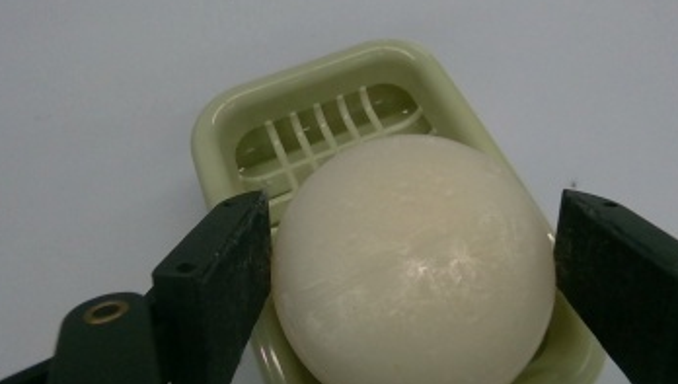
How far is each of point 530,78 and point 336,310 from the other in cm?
14.5

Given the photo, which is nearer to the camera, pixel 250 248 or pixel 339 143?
pixel 250 248

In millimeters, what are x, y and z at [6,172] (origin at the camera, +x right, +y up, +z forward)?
(-127, 7, 171)

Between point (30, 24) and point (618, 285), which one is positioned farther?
point (30, 24)

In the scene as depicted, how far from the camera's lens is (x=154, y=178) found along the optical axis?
166 mm

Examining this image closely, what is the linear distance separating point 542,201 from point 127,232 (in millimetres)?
151

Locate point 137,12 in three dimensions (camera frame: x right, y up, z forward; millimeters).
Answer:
(-94, 84, 205)

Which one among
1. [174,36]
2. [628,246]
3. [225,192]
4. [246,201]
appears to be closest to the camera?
[628,246]

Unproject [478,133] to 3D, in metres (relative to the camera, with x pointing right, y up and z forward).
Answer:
(0.043, 0.018, 0.129)

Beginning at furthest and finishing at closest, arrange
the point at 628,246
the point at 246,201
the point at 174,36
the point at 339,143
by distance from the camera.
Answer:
the point at 174,36
the point at 339,143
the point at 246,201
the point at 628,246

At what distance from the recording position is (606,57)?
17.7 cm

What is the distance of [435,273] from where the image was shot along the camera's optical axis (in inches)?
3.09

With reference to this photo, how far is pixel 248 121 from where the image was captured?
144 mm

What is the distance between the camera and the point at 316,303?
0.265ft

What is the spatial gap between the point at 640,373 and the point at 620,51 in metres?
0.161

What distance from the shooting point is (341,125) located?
153 millimetres

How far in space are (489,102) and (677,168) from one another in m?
0.075

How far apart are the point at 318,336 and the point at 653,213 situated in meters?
0.137

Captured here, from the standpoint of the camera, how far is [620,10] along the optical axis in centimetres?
18.9

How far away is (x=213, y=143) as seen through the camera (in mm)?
133

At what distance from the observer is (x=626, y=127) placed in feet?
0.530

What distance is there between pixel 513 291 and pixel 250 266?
0.168 feet

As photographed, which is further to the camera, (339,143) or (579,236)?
(339,143)
